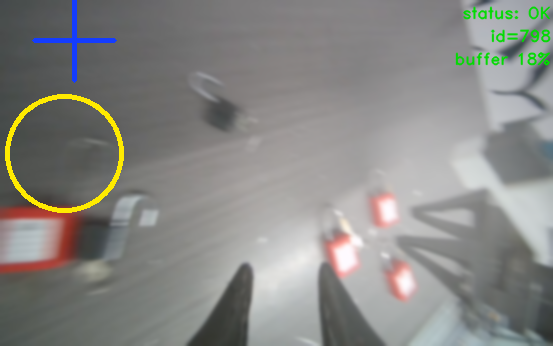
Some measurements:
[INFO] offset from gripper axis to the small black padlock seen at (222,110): 0.07 metres left; 0.04 metres up
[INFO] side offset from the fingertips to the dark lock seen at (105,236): 0.16 metres left
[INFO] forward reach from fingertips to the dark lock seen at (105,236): 0.07 metres
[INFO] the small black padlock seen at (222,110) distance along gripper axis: 0.17 metres
